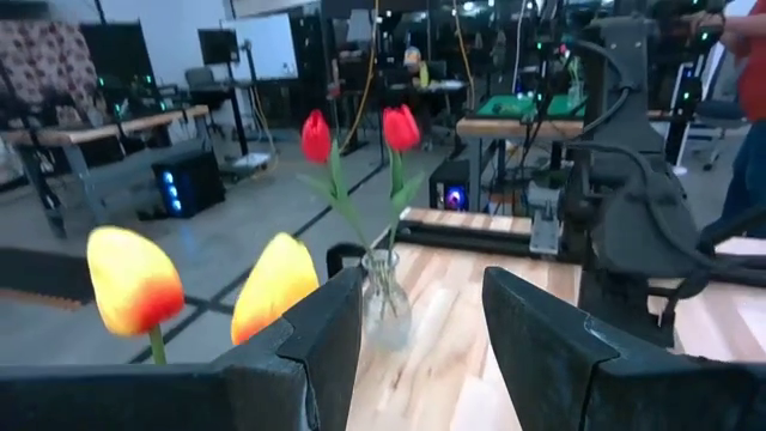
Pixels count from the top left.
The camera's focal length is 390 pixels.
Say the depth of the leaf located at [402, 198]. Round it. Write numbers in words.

Forty-four centimetres.

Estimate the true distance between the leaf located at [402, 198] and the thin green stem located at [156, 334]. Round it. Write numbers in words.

Thirty-two centimetres.

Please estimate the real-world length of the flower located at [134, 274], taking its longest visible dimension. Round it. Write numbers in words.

Four centimetres.

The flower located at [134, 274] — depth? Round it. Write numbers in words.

Fifteen centimetres.

